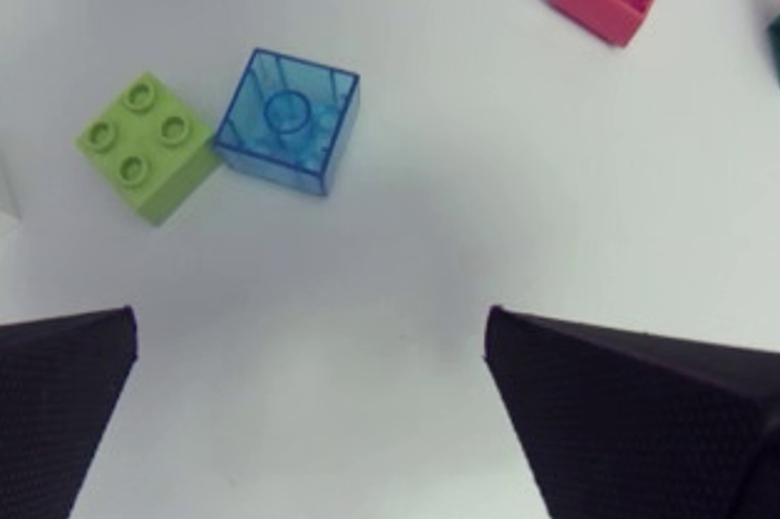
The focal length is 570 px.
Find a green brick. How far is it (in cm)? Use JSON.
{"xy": [145, 142], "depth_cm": 15.6}
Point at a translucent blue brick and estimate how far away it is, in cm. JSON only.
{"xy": [294, 105], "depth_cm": 15.3}
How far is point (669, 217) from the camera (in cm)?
15.5
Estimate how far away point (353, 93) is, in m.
0.15
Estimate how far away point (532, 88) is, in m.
0.17
